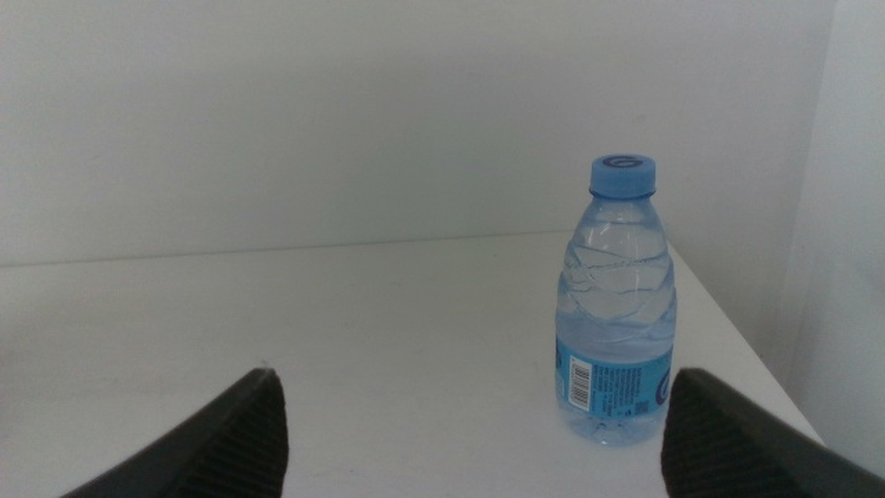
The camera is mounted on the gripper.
Q1. Compute the distance from the fingertips to the bottle seen at (616, 303). Report lengths in inches.
A1. It measures 9 inches.

